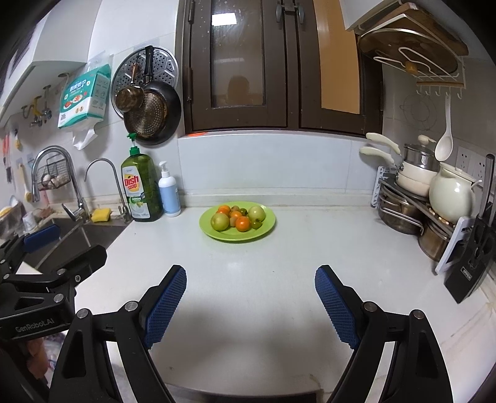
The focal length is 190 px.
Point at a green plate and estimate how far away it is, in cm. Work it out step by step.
Pixel: (231, 234)
Endpoints: (199, 224), (275, 218)
Size in pixels = sqrt((275 - 199)^2 + (224 - 218)^2) = 76 px
True size: about 21.7 cm
Distance = focal length * true size / size in pixels = 190 * 21.7 / 76 = 54.2 cm
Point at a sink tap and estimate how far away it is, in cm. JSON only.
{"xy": [124, 213], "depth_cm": 58.2}
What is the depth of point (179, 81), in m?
0.476
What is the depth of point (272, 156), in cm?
59.2
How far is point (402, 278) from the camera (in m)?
0.322
